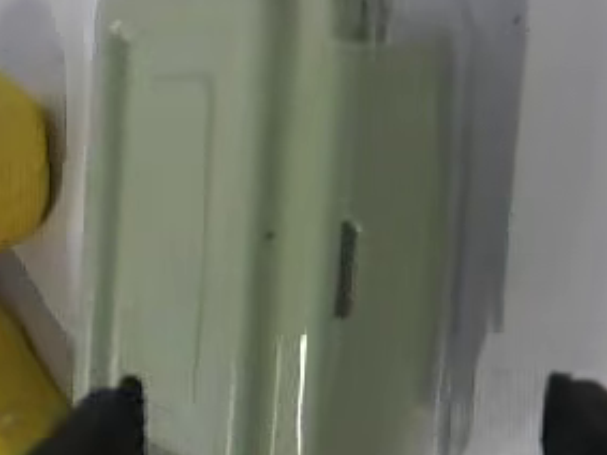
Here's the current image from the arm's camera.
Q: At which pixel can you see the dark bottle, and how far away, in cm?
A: I can't spot any dark bottle.
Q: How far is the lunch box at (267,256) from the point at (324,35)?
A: approx 4.3 cm
